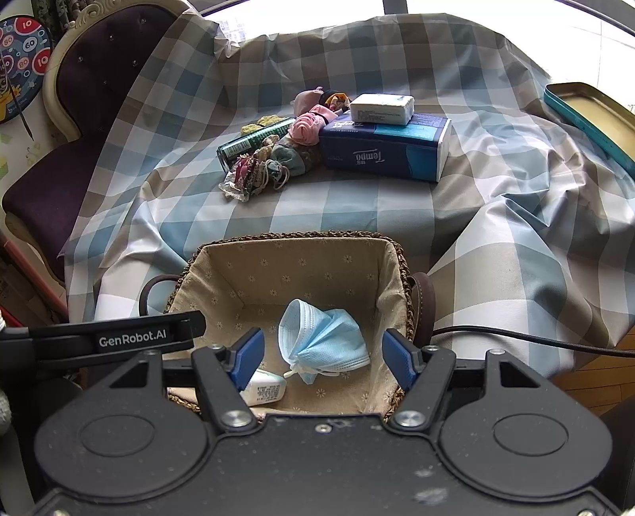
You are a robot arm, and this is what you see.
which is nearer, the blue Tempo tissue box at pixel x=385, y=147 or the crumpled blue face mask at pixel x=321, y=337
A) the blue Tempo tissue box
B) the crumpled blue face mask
B
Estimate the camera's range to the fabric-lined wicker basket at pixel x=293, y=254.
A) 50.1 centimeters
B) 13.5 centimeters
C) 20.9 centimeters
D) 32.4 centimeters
D
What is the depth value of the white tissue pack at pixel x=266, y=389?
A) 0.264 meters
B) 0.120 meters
A
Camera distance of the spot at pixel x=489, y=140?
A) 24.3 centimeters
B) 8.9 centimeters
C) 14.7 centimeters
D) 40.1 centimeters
D
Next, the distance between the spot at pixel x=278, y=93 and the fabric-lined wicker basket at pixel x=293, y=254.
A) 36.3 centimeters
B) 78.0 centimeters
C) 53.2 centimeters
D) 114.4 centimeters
C
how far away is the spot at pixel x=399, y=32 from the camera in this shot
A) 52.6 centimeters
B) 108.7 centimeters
A
